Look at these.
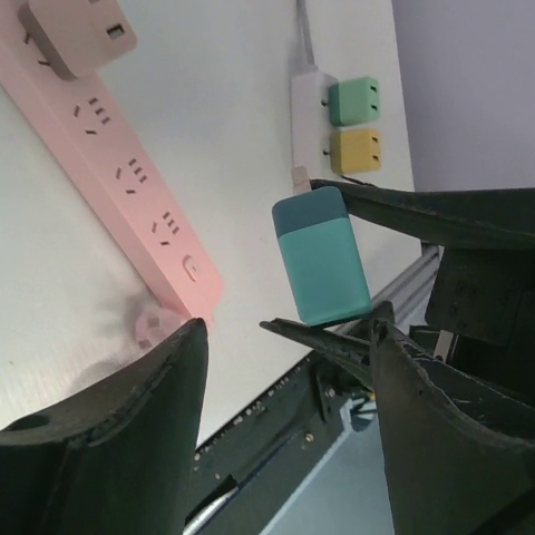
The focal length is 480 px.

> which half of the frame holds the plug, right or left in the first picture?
right
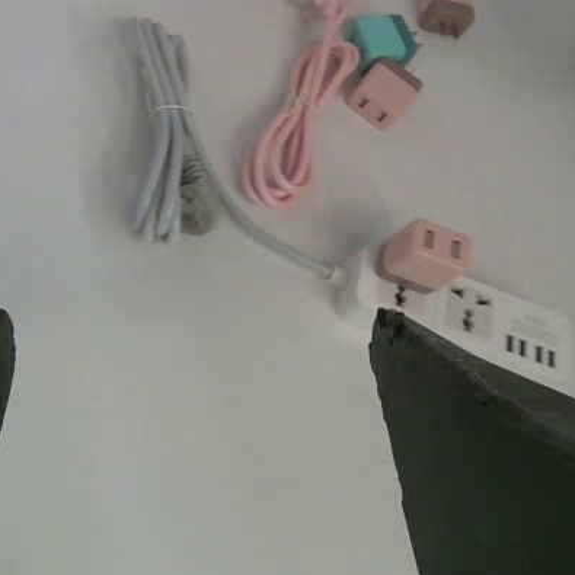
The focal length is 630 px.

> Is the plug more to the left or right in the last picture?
right
